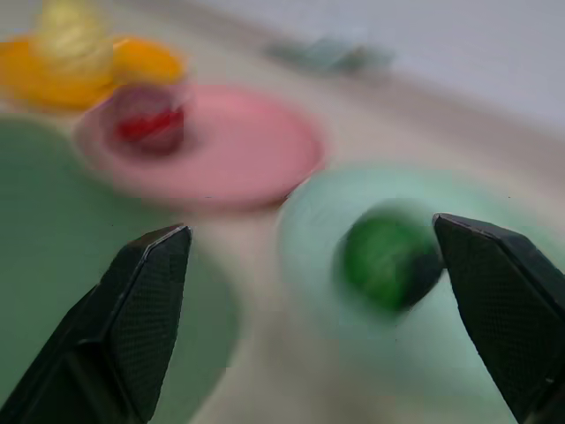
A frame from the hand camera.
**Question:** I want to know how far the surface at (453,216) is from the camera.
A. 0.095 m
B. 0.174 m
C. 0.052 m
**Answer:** A

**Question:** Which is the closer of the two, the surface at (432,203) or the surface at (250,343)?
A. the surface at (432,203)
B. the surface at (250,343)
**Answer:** B

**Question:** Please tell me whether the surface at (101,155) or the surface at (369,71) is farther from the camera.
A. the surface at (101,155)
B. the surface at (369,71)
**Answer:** B

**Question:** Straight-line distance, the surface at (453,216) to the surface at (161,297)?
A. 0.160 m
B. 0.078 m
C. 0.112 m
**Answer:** B

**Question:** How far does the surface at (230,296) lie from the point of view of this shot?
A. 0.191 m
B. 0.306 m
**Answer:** A

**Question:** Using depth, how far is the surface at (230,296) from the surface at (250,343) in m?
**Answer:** 0.029 m

